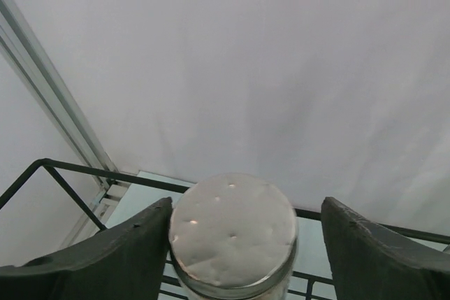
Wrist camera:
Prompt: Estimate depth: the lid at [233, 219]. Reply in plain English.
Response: Its depth is about 13.8 cm.

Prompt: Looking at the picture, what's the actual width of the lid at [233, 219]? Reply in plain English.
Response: Just about 5.6 cm.

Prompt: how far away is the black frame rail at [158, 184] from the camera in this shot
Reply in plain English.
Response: About 20.8 cm from the camera.

